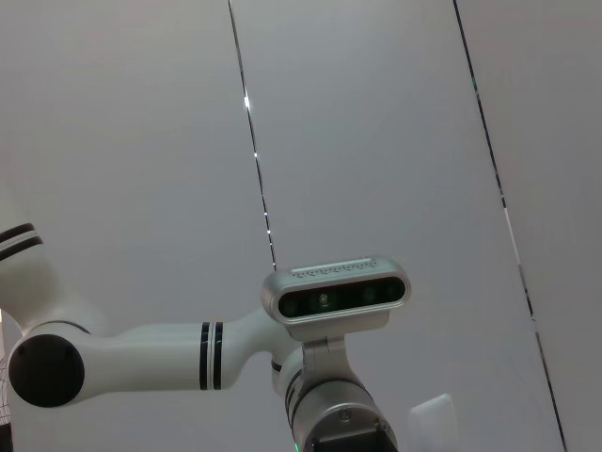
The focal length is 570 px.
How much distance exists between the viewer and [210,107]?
91.8 centimetres

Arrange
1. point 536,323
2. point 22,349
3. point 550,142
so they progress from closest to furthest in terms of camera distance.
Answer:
point 22,349
point 550,142
point 536,323

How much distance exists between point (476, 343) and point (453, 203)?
227 millimetres

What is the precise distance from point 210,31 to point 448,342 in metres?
0.633

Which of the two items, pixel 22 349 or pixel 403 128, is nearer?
pixel 22 349

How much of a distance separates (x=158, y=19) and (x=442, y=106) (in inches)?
19.43

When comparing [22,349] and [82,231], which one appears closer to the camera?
[22,349]

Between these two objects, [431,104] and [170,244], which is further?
[431,104]

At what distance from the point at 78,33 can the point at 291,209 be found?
0.438m

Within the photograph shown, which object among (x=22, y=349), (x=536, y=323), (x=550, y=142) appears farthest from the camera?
(x=536, y=323)

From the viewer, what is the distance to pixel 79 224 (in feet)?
2.804

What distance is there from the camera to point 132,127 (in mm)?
895

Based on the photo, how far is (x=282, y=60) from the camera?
0.952 meters

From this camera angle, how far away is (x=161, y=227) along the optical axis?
87.0 centimetres

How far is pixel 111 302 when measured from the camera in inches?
33.02

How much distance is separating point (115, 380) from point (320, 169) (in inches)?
21.28

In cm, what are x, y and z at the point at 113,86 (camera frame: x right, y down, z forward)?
(-30.5, -22.2, 90.3)

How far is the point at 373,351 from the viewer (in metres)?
0.880

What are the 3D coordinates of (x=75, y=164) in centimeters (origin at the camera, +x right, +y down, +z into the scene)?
(-35.1, -9.6, 87.1)

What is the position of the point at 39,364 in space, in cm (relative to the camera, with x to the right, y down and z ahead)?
(-21.1, 10.8, 45.1)

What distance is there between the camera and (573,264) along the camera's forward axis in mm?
812

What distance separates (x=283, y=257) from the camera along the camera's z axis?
2.918ft

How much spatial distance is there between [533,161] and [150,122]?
0.592 m
